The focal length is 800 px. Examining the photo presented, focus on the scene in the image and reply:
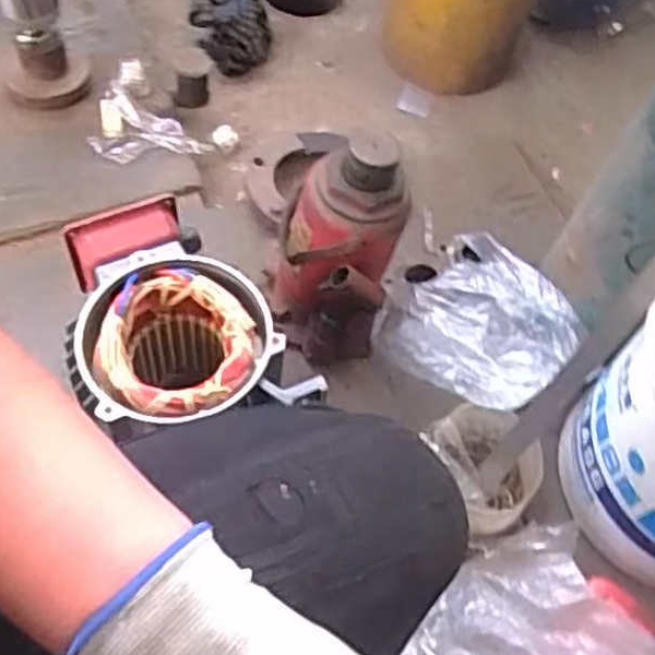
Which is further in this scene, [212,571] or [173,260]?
[173,260]

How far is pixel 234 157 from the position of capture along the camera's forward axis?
108.9cm

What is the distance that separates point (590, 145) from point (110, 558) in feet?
3.540

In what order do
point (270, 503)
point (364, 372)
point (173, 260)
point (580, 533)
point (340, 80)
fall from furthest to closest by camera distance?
point (340, 80)
point (364, 372)
point (580, 533)
point (173, 260)
point (270, 503)

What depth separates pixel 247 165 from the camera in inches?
42.83

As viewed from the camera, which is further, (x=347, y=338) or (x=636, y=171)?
(x=347, y=338)

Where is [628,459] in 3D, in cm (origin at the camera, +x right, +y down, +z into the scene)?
(28.2, 12.1, 75.5)

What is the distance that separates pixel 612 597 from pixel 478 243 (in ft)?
1.414

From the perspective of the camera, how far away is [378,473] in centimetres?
48.5

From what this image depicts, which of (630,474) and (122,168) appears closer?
(630,474)

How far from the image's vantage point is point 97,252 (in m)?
0.726

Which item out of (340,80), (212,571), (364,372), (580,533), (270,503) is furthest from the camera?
(340,80)

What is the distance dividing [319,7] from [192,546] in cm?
122.4

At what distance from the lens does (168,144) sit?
1.054 metres

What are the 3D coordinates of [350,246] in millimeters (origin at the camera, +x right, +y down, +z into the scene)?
(25, -86, 823)

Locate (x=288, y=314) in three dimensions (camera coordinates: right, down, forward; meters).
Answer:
(-0.046, -0.017, 0.949)

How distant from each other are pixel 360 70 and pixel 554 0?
369mm

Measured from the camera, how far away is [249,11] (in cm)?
115.4

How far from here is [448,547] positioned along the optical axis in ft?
1.626

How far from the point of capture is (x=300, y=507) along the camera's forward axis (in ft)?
1.506

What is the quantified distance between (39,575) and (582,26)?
1.358m

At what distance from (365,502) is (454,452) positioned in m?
0.363

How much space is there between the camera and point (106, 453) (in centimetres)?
33.4
